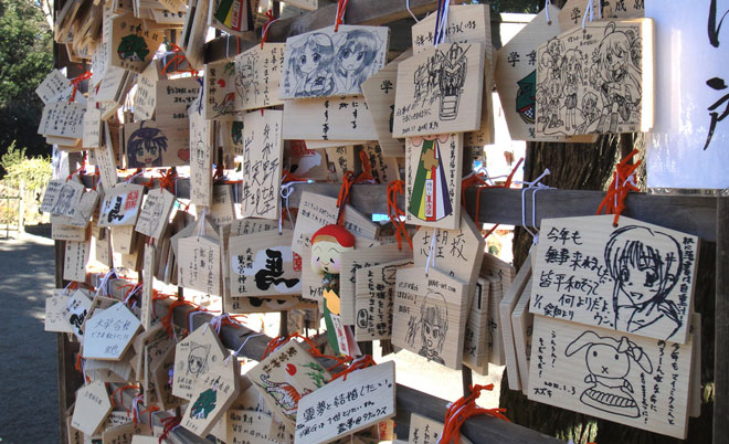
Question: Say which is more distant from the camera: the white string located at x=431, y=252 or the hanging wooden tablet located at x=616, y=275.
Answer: The white string.

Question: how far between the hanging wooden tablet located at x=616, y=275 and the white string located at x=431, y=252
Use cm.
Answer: Around 25.5 cm.

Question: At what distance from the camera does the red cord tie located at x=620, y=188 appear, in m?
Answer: Around 0.888 m.

